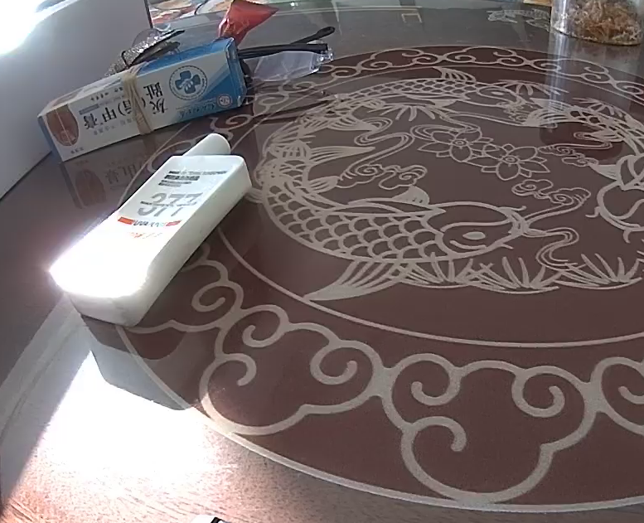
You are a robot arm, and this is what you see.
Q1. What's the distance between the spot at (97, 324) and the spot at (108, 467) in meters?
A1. 0.065 meters

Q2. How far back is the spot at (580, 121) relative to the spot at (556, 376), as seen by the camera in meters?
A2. 0.112 meters

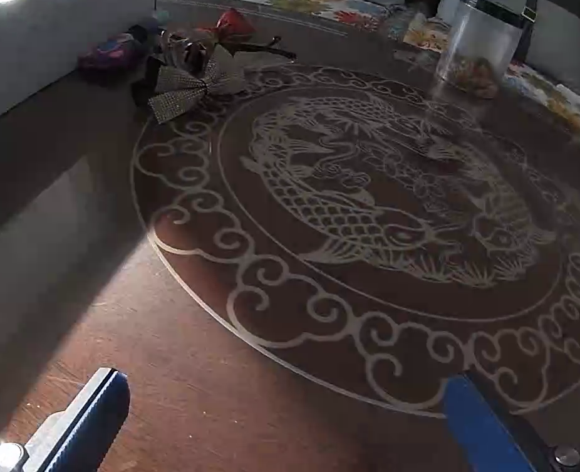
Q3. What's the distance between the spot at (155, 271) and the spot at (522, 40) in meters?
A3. 1.241 meters

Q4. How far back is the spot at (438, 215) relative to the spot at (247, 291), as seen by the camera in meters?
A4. 0.059 meters

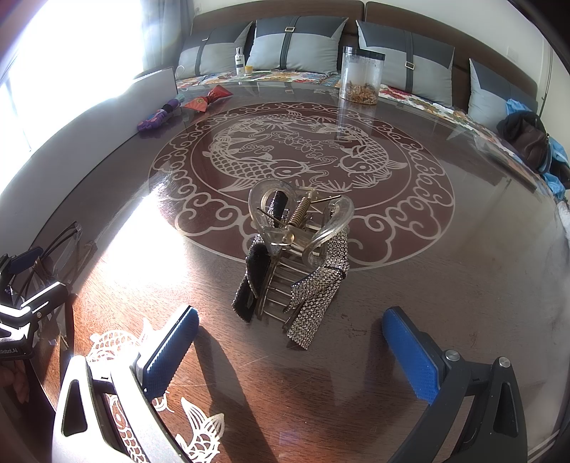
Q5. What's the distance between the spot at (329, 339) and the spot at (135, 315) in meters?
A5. 0.120 meters

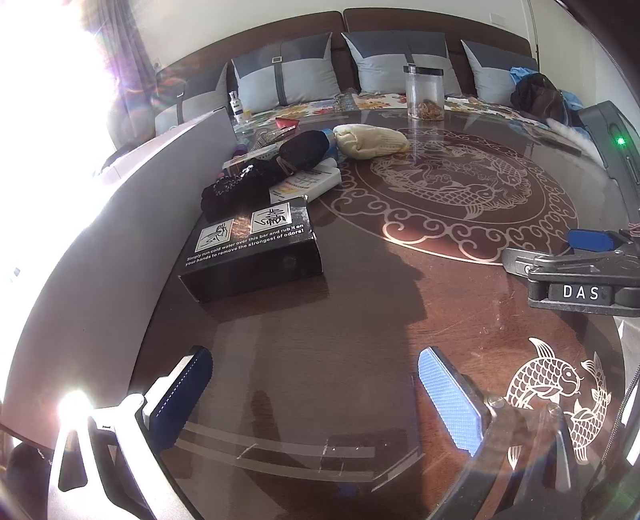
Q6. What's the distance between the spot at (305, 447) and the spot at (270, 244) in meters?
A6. 0.122 meters

